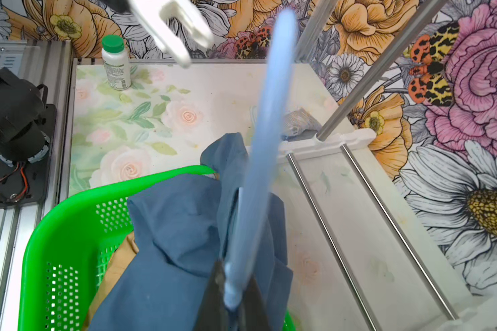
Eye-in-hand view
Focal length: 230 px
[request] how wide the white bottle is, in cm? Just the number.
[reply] 5.0
